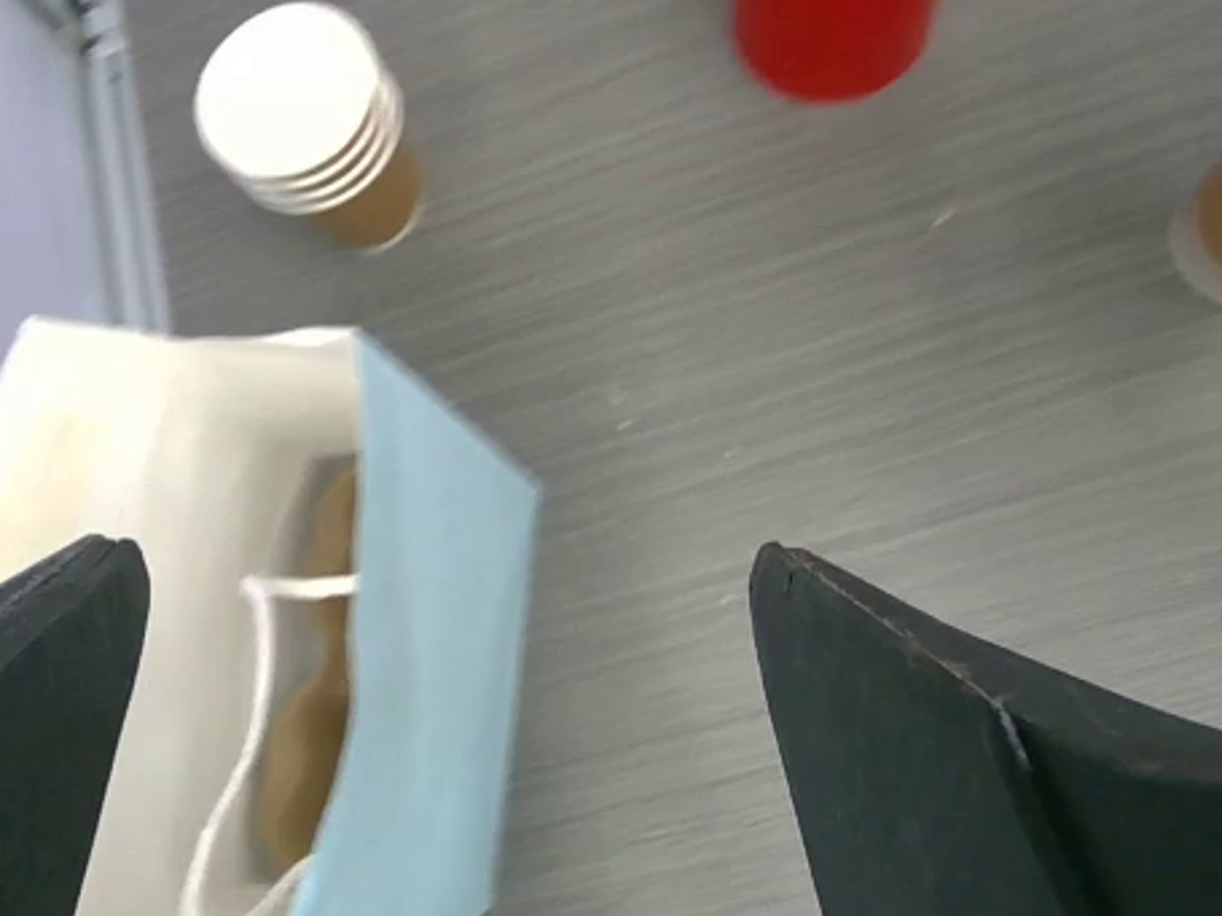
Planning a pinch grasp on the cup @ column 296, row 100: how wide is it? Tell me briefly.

The cup @ column 296, row 100 has a width of 85mm.

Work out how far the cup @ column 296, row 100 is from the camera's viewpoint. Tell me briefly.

The distance between the lens and the cup @ column 296, row 100 is 483mm.

